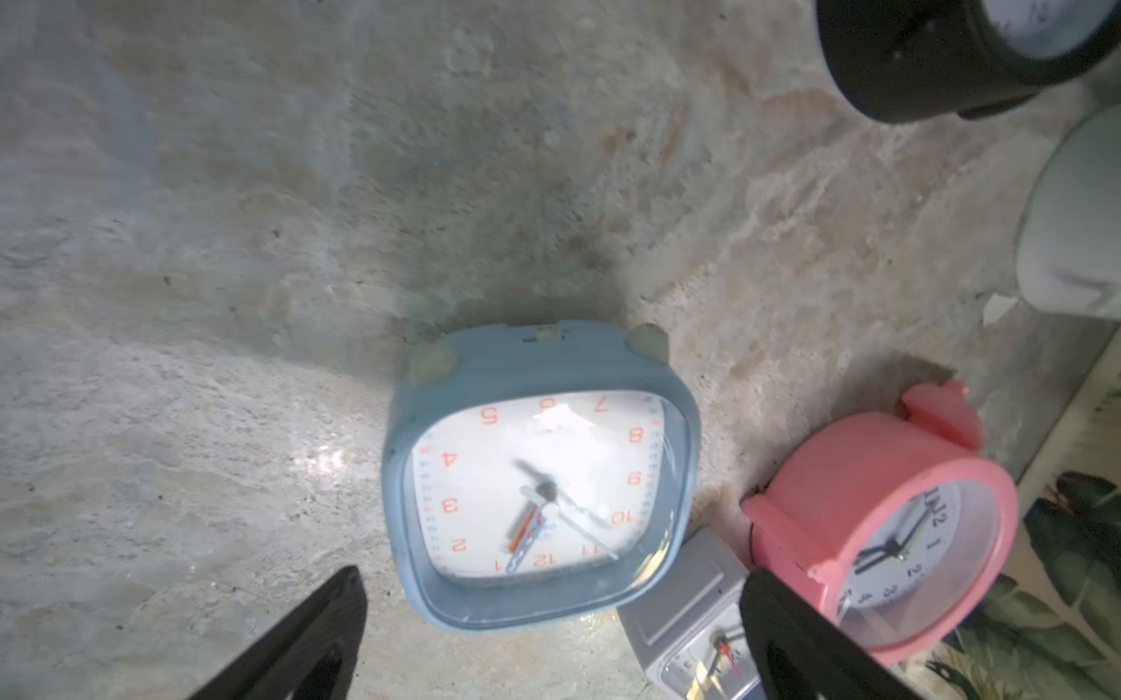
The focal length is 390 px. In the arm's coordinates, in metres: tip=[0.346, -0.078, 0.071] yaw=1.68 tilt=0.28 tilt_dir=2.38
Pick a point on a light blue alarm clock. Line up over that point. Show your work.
Light blue alarm clock: at (543, 441)
Spot straight below the gripper: (535, 510)
Error right in the image: about 0.003 m
Error up in the image: about 0.023 m
Image right, in the arm's axes = (cos(yaw), sin(yaw)) = (cos(1.68), sin(1.68)) = (-0.109, 0.994)
Image up, in the arm's axes = (-sin(yaw), cos(yaw)) = (-0.994, -0.109)
Move = error right * image right + error up * image up = 0.003 * (-0.109, 0.994) + 0.023 * (-0.994, -0.109) = (-0.023, 0.000) m
New position = tip + move = (0.346, -0.078) + (-0.023, 0.000) = (0.323, -0.078) m
Distance to move = sqrt((-0.023)^2 + 0.000^2) = 0.023 m
Lined up before moving (within 0.02 m)? 0.023 >= 0.02, so no
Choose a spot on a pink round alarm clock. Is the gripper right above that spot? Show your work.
Pink round alarm clock: at (835, 535)
Spot straight below the gripper: (535, 510)
Error right in the image: about 0.126 m
Error up in the image: about -0.037 m
Image right, in the arm's axes = (cos(yaw), sin(yaw)) = (cos(1.68), sin(1.68)) = (-0.109, 0.994)
Image up, in the arm's axes = (-sin(yaw), cos(yaw)) = (-0.994, -0.109)
Move = error right * image right + error up * image up = 0.126 * (-0.109, 0.994) + (-0.037) * (-0.994, -0.109) = (0.023, 0.129) m
New position = tip + move = (0.346, -0.078) + (0.023, 0.129) = (0.369, 0.051) m
Distance to move = sqrt(0.023^2 + 0.129^2) = 0.131 m
Lined up (within 0.02 m)? 0.131 >= 0.02, so no
